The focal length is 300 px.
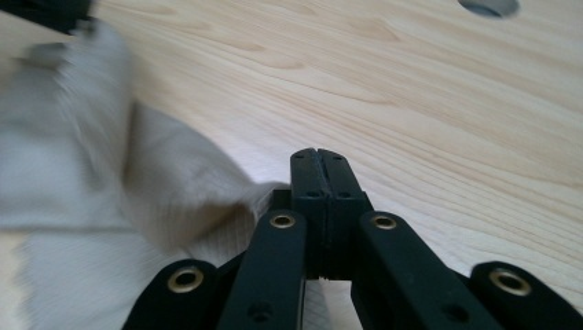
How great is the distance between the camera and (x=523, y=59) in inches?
8.20

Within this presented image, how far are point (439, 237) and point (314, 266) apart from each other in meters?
0.09

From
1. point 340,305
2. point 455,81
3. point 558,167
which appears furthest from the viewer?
point 455,81

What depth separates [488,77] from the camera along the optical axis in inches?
7.81

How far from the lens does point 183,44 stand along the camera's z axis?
21.4 cm

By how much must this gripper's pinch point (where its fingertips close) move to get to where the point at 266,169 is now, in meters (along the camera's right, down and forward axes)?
(-0.022, -0.004, 0.048)

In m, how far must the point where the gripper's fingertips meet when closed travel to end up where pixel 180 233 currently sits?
0.06

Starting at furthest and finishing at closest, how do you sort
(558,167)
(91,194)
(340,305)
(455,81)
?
(455,81)
(558,167)
(91,194)
(340,305)

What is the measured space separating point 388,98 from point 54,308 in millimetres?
201

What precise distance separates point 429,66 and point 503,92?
0.05m

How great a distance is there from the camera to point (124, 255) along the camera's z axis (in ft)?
0.41

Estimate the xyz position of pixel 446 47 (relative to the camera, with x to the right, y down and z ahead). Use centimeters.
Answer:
(11.2, -8.5, 21.4)

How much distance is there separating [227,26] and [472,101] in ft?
0.59

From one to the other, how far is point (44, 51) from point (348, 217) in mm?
235

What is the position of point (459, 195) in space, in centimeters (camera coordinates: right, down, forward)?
(8.7, 1.6, 15.3)

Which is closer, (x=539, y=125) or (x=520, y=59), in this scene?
(x=539, y=125)

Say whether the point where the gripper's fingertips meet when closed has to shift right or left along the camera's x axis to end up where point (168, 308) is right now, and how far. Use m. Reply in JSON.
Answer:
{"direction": "left", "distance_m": 0.030}

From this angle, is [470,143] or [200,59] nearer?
[470,143]

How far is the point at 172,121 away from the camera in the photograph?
17.6 cm

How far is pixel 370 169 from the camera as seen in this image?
161 mm

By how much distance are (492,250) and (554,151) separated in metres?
0.08

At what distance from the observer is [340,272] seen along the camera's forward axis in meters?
0.08

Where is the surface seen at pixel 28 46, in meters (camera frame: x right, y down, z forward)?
(-0.188, -0.085, 0.212)

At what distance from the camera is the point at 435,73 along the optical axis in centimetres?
20.0

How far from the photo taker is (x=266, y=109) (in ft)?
0.60

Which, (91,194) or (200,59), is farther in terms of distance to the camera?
(200,59)

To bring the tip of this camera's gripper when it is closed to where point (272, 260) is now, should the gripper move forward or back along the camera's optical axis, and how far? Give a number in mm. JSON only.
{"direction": "back", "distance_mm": 55}
